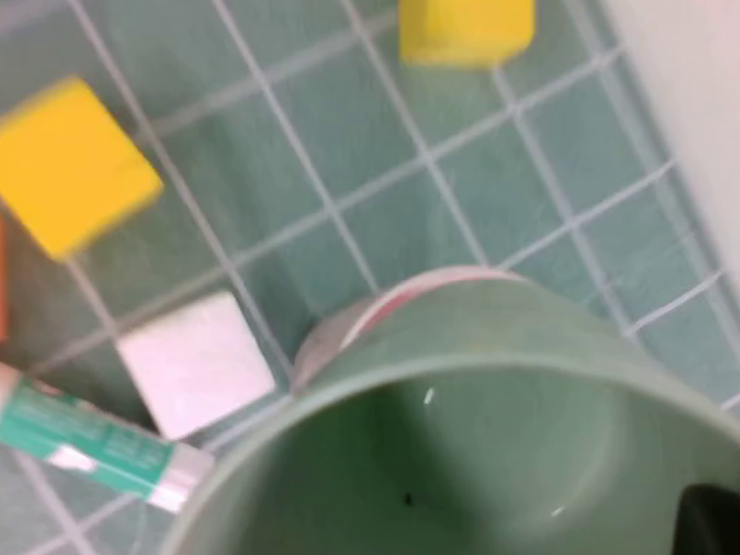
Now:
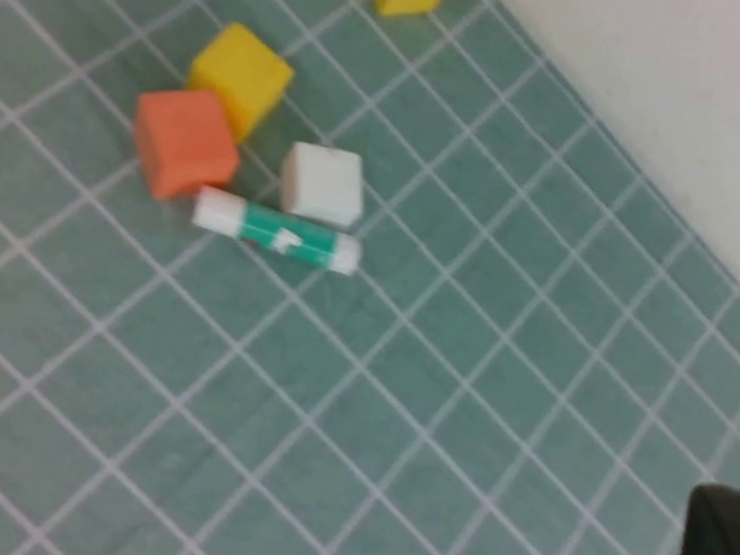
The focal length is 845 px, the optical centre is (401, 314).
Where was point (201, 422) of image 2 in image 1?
out of view
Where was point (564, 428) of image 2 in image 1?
out of view
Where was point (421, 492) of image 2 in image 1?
out of view
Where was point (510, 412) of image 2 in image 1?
out of view
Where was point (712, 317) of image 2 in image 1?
out of view
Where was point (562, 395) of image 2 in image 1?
out of view
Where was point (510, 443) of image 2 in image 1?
out of view
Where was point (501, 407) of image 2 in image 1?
out of view
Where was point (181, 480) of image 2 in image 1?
out of view
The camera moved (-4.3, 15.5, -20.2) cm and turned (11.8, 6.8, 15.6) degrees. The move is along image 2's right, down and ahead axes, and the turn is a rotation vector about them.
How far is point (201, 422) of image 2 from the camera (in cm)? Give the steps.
Match in image 1: out of view, so can't triangulate
Depth ≈ 41.3 cm
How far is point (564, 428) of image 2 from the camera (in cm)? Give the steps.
Match in image 1: out of view, so can't triangulate
Depth ≈ 49.8 cm
